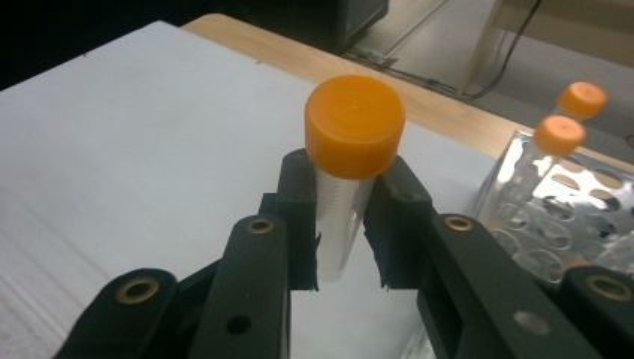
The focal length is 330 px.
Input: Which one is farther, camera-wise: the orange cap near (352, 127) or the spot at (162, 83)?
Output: The spot at (162, 83)
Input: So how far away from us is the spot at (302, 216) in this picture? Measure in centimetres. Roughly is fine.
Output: 7 cm
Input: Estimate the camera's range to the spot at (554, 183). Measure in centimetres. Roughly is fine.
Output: 21 cm
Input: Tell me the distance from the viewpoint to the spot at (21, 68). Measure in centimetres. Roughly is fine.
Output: 78 cm
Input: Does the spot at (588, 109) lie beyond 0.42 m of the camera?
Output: Nope
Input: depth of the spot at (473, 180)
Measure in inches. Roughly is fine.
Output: 12 in
